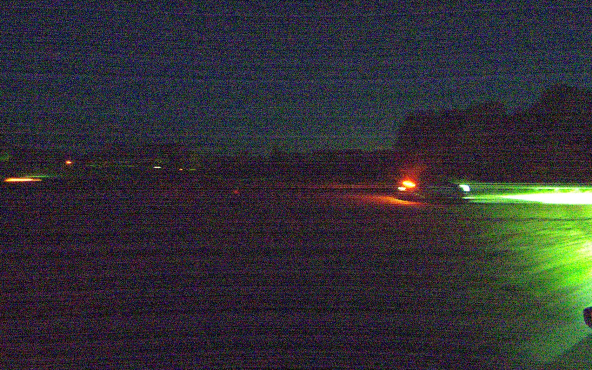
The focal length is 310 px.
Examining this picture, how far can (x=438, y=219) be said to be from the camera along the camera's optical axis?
12.9 m

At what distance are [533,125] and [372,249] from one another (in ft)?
169

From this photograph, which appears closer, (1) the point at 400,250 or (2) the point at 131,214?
(1) the point at 400,250

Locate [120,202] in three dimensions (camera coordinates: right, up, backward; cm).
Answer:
(-1036, -99, -1852)

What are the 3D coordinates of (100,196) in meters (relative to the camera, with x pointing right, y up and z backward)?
(-13.73, -0.81, -21.99)

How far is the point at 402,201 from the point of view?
19763 mm

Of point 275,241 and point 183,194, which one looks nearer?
point 275,241

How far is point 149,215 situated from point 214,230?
5.82 metres

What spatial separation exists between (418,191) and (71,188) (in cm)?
2662

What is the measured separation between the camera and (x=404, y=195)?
20.5m

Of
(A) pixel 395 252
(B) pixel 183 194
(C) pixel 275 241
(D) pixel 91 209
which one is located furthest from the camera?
(B) pixel 183 194

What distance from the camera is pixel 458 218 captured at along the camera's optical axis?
11.9m

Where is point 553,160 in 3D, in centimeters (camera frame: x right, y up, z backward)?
(4213, 389, -5095)

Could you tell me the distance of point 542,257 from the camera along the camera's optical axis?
19.3ft

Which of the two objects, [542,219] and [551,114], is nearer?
[542,219]

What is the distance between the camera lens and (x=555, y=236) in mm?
8539

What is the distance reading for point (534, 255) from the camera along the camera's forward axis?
600 centimetres

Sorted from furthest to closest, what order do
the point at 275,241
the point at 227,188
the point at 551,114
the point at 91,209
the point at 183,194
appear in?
1. the point at 551,114
2. the point at 227,188
3. the point at 183,194
4. the point at 91,209
5. the point at 275,241

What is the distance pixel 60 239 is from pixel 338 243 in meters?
6.85

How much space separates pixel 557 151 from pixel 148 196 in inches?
2102

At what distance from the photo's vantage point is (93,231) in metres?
8.81

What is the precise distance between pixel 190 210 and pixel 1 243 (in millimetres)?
7225

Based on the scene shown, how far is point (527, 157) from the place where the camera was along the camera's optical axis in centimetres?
4868
